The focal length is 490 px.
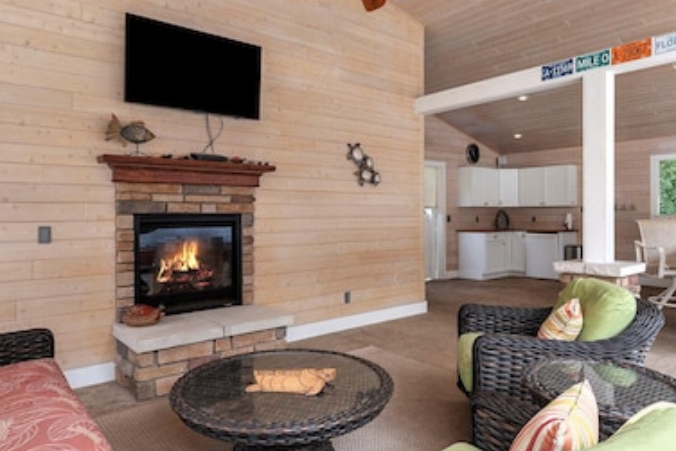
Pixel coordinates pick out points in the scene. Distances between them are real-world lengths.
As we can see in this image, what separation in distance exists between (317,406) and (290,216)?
2659 millimetres

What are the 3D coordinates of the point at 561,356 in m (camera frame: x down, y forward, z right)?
(0.58, 2.18, 0.99)

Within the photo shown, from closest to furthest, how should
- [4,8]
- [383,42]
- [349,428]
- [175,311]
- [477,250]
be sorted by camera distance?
1. [349,428]
2. [4,8]
3. [175,311]
4. [383,42]
5. [477,250]

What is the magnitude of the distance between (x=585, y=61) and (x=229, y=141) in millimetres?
3066

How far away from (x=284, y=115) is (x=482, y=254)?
4.86 metres

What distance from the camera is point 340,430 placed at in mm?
1858

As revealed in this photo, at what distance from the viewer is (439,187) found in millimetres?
8144

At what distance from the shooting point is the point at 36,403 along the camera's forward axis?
1.88 metres

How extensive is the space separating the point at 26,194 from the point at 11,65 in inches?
32.5

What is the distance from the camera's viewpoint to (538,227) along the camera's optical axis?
8705 mm

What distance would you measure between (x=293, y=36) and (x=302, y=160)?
1148 mm

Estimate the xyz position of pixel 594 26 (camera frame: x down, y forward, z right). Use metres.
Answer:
(-1.97, 4.69, 2.51)

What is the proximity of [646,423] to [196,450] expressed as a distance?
6.98ft

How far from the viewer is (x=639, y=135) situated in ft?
23.3

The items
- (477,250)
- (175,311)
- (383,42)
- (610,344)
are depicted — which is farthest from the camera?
(477,250)

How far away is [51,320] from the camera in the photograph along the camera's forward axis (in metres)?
3.26

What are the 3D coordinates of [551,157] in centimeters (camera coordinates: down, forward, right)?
(-120, 839, 369)

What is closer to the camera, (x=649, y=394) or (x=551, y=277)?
(x=649, y=394)

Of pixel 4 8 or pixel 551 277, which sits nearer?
pixel 4 8

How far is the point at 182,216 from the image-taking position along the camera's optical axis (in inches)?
150

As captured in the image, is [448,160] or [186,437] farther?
[448,160]

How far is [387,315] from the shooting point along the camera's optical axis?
5.21m

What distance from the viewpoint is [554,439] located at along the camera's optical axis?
1060 mm
